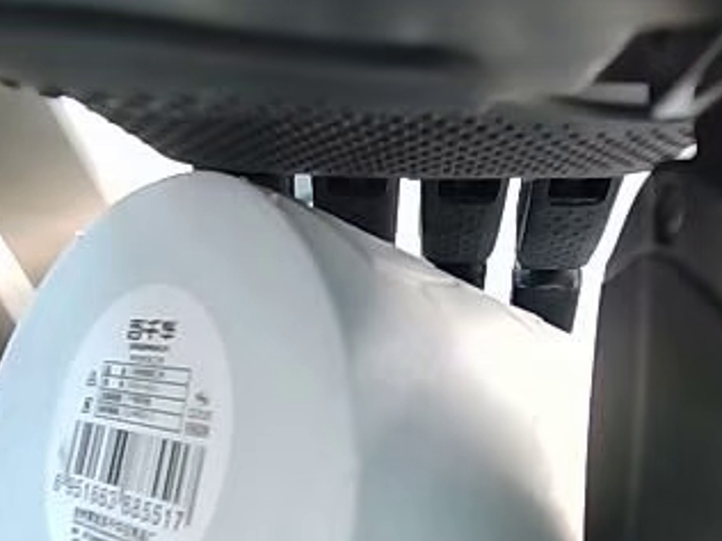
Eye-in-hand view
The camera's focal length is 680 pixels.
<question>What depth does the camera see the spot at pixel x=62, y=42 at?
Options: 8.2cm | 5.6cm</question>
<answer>5.6cm</answer>
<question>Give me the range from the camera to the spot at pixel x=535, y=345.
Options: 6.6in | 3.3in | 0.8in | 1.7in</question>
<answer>3.3in</answer>
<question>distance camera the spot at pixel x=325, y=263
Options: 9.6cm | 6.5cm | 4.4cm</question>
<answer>6.5cm</answer>
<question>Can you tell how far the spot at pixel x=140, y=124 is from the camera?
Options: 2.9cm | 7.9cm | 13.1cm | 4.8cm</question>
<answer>7.9cm</answer>
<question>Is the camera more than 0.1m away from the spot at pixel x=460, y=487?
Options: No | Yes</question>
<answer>No</answer>
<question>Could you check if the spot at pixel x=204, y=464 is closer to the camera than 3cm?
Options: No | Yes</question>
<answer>No</answer>
